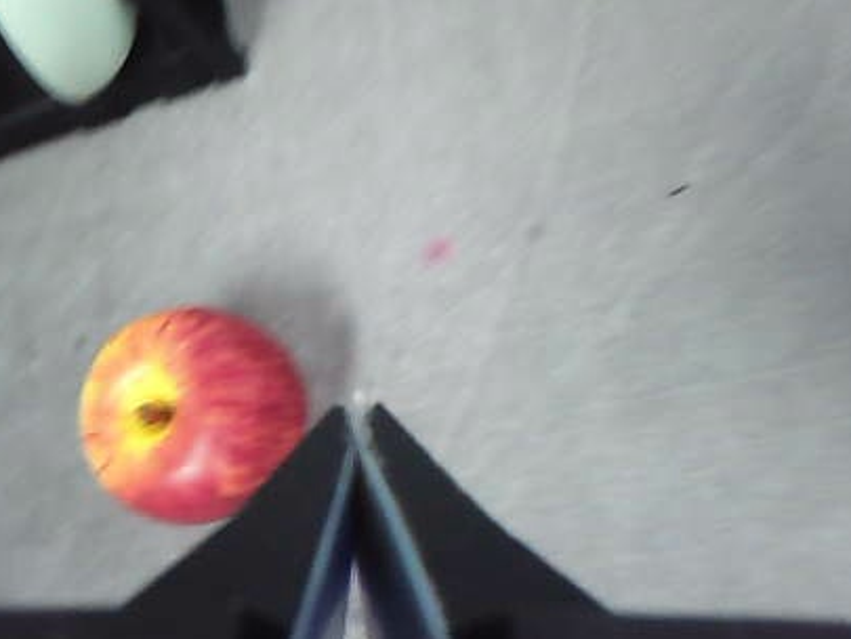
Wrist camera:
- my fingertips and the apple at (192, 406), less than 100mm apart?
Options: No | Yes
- No
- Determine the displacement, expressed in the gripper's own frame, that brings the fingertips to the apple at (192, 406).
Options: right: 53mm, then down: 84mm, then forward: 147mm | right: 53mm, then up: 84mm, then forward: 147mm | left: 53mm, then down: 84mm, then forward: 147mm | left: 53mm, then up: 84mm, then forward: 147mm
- left: 53mm, then down: 84mm, then forward: 147mm
